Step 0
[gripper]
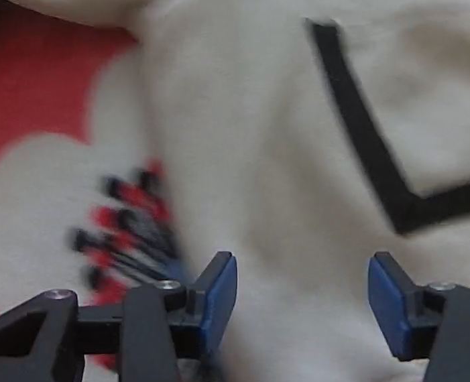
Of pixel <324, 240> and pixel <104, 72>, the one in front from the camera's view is pixel <324, 240>.
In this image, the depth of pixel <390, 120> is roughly 219 mm.
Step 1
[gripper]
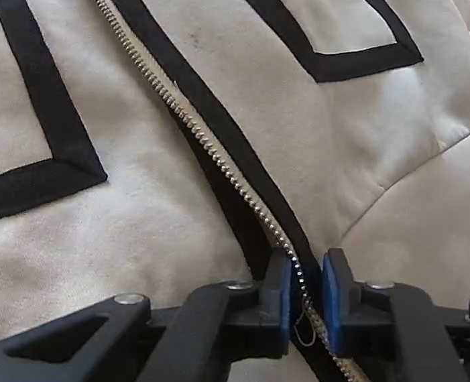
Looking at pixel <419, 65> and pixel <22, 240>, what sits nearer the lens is pixel <22, 240>.
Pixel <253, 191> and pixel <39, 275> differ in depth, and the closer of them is pixel <39, 275>.
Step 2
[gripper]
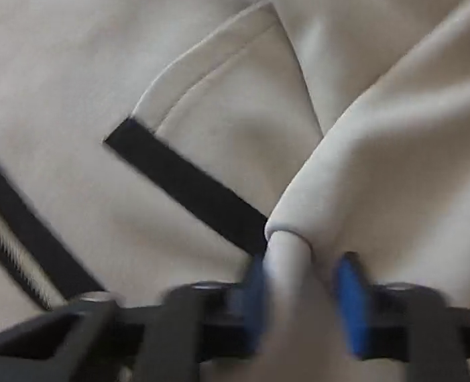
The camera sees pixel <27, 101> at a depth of 192 mm.
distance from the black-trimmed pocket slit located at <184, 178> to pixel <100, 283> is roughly 48 mm
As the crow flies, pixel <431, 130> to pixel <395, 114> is 14 mm.
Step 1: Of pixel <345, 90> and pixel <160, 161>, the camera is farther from pixel <345, 90>.
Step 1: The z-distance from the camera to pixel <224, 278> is 153 mm.
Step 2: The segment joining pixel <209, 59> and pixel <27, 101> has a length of 78 mm.
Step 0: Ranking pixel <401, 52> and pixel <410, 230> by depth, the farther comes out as pixel <401, 52>.
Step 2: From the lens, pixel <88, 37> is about 203 mm away.
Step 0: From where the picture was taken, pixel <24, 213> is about 219 mm away.
